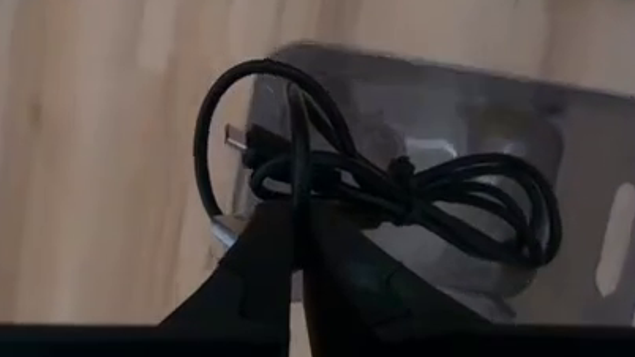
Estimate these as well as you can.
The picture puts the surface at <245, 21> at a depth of 32.4 centimetres.
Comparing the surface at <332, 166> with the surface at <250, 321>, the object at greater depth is the surface at <332, 166>.
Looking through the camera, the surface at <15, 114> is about 33.2 centimetres away.
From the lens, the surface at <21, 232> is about 34.3 centimetres away.
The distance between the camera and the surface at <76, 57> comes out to 32.7 centimetres.
